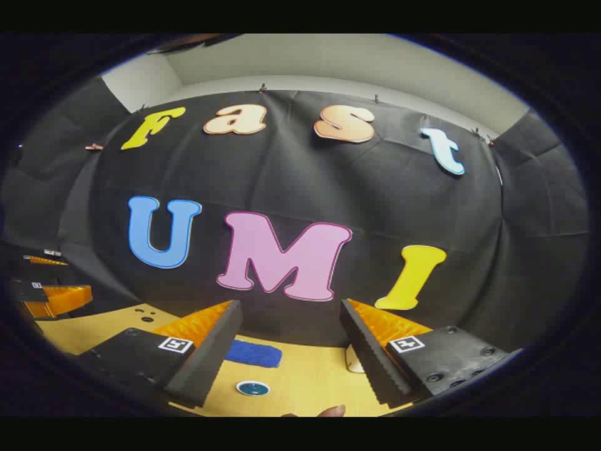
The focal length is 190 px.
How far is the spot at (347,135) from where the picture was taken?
54.3 cm
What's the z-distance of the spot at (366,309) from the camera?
11.7 cm
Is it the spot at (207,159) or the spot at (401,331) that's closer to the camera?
the spot at (401,331)
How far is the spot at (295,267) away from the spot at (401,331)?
47.3 cm
